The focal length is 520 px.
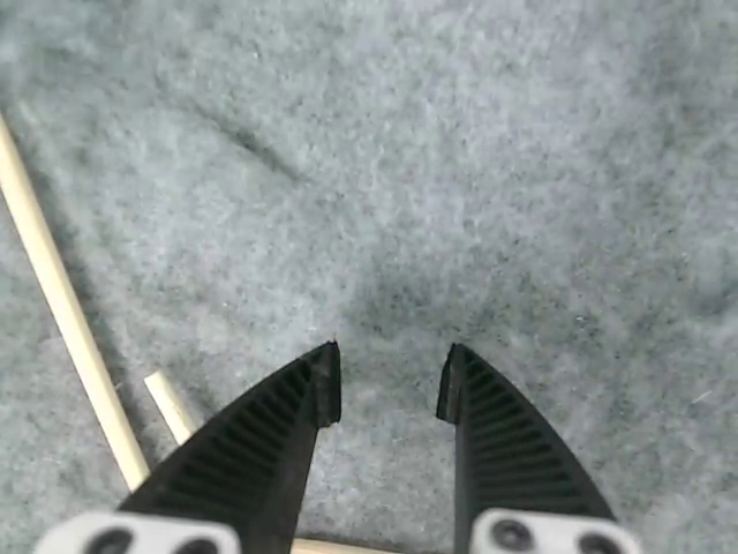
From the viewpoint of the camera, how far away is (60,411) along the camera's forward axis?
13.5 cm

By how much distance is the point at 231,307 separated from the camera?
13.0 centimetres

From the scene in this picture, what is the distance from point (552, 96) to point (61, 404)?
143 mm

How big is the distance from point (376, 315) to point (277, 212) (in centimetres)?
3.5

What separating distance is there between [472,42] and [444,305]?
0.203ft

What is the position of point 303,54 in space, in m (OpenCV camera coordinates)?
(-0.014, -0.049, 0.119)

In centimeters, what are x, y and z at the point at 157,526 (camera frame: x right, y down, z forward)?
(-2.8, 3.4, 7.1)

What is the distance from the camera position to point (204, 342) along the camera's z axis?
0.434ft

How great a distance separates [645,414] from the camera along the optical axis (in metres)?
0.139

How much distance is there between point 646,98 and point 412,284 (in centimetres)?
6.9

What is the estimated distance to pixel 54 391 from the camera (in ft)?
0.441

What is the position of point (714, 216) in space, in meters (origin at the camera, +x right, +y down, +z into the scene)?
(0.085, -0.014, 0.128)

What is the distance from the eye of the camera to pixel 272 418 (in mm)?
96

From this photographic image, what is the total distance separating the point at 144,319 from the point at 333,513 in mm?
72

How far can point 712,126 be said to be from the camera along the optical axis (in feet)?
0.406

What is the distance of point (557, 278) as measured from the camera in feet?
0.428

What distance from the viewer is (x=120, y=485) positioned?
0.140 meters

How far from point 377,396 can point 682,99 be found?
102 millimetres
